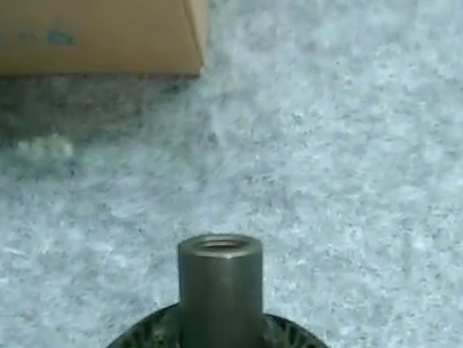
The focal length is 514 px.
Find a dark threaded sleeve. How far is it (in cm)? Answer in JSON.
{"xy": [218, 315], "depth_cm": 10.9}
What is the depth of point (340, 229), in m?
0.162
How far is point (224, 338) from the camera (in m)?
0.110
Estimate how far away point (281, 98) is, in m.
0.170
